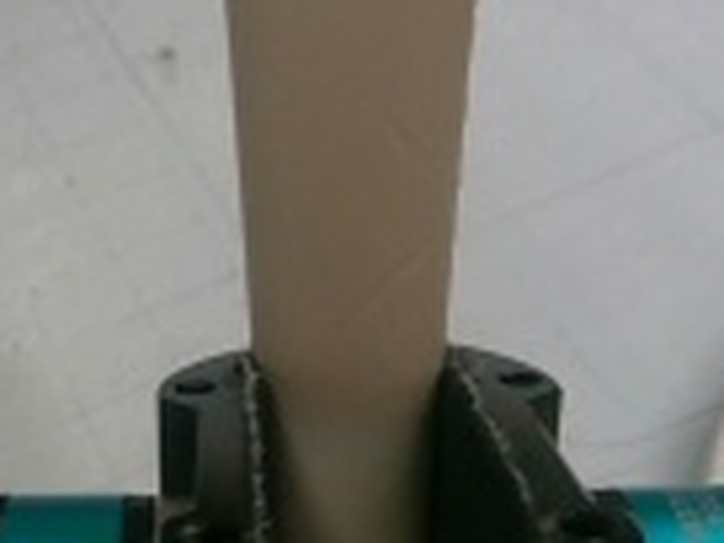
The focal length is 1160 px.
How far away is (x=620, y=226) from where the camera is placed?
29.4 centimetres

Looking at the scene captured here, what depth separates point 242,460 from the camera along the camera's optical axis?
8.3 cm

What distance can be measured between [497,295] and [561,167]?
0.046m

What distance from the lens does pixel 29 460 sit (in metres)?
0.242

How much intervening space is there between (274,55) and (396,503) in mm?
39

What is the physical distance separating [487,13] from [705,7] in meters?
0.061

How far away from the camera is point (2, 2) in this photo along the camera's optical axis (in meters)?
0.340

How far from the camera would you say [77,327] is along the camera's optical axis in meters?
0.266

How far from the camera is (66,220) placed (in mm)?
286

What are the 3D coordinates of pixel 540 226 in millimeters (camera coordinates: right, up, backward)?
(42, 10, -293)

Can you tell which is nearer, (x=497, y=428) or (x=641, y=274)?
(x=497, y=428)

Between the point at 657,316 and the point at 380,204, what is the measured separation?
0.205m

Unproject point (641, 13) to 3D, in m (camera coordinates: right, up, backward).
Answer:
(0.077, 0.071, -0.346)

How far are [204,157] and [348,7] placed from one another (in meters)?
0.231

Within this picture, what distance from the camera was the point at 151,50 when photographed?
0.329 metres

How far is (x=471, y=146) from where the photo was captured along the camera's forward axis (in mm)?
310

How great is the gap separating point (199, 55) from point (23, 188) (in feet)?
0.216

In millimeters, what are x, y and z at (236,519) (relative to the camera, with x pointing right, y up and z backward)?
(-8, -17, -76)

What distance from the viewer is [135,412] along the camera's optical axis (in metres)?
0.252
